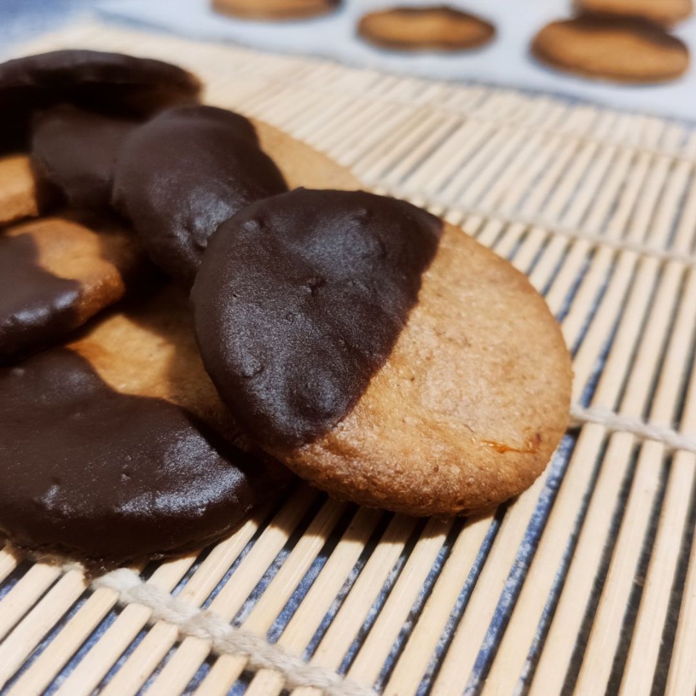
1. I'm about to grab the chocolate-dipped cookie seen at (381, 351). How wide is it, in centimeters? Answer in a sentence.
The breadth of the chocolate-dipped cookie seen at (381, 351) is about 6.6 cm.
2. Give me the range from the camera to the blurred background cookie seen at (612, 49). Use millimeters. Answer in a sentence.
In camera coordinates, the blurred background cookie seen at (612, 49) has a depth of 353 mm.
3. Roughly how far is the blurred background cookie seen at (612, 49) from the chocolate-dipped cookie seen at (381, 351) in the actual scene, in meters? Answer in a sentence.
A straight line from the blurred background cookie seen at (612, 49) to the chocolate-dipped cookie seen at (381, 351) would be 0.219 m long.
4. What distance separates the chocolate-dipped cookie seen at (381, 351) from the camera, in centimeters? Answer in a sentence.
The chocolate-dipped cookie seen at (381, 351) has a depth from the camera of 17.6 cm.
